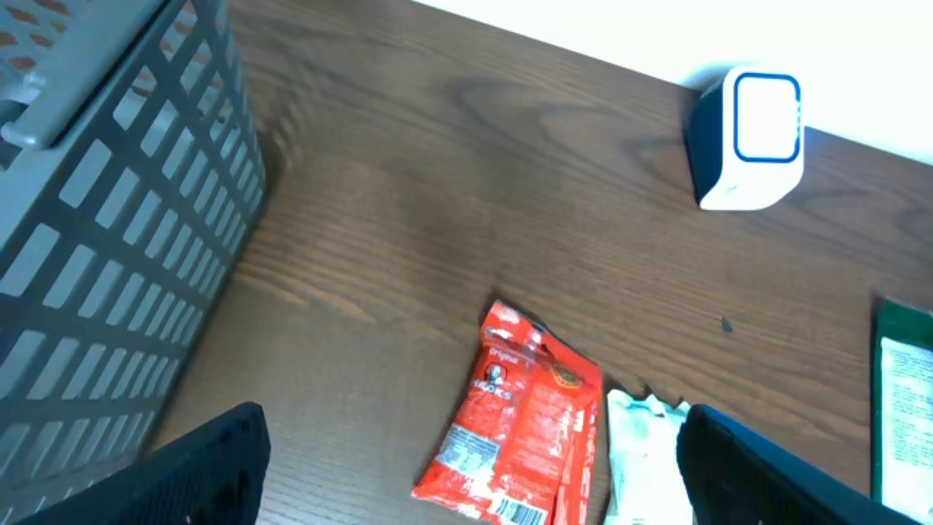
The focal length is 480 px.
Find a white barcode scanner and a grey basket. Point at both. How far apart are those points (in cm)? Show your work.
White barcode scanner: pixel (744, 136), depth ≈ 44.4 cm
Grey basket: pixel (134, 174), depth ≈ 20.8 cm
Difference across the image ≈ 41.6 cm
Depth difference = 44.4 − 20.8 = 23.6 cm
Straight-line distance = √(difference across the image² + depth difference²) = √(41.6² + 23.6²) = 47.8 cm
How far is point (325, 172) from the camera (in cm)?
44.7
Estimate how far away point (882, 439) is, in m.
0.450
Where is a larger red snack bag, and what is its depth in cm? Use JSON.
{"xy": [510, 471], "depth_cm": 36.2}
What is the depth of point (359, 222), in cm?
43.7
